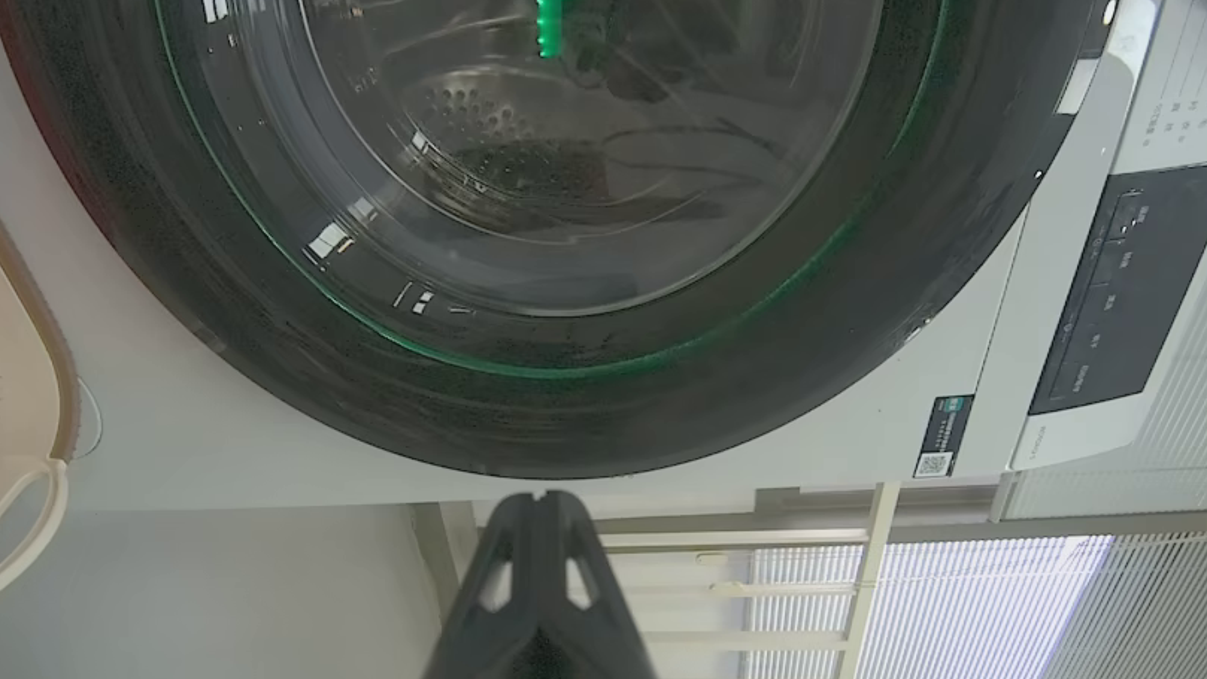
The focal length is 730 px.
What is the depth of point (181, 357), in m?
0.451
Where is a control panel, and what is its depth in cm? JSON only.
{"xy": [1136, 291], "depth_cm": 42.3}
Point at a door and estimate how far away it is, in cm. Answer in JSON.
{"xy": [924, 291], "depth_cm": 35.8}
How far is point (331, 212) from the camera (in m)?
0.415
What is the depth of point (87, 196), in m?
0.357
